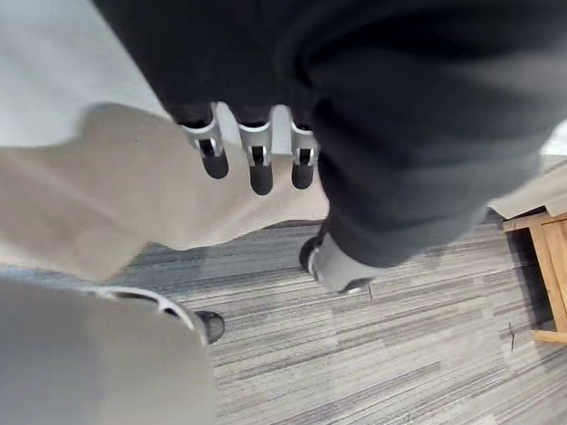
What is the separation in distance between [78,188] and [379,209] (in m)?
0.176

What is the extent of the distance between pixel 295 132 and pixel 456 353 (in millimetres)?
880

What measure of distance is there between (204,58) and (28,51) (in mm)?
89

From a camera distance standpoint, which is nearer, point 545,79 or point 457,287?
point 545,79

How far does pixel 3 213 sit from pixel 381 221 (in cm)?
22.2

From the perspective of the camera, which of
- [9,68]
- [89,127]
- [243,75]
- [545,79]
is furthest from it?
[89,127]

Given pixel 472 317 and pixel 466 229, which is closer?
pixel 466 229

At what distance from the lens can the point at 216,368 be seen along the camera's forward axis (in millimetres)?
514

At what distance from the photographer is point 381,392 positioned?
2.066 ft

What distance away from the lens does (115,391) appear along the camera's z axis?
0.271 ft

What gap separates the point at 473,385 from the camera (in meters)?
0.731

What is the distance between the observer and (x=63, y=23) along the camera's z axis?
96mm

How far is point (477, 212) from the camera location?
0.210ft

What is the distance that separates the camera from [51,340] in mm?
78

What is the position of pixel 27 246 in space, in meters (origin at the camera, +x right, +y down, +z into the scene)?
(-0.190, 0.025, 0.206)

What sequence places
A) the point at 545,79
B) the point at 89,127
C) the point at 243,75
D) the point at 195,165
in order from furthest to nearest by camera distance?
the point at 195,165 → the point at 89,127 → the point at 243,75 → the point at 545,79

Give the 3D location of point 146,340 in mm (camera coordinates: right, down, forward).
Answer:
(-49, 46, 98)

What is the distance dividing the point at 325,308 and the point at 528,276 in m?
0.794

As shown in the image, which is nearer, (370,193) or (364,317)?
(370,193)

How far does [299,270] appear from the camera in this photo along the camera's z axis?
24.47 inches

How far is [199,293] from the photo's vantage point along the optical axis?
0.533 meters

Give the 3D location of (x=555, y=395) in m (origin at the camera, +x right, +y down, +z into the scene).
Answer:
(0.891, 0.600, 0.835)

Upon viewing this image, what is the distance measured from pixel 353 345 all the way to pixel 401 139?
26.90 inches
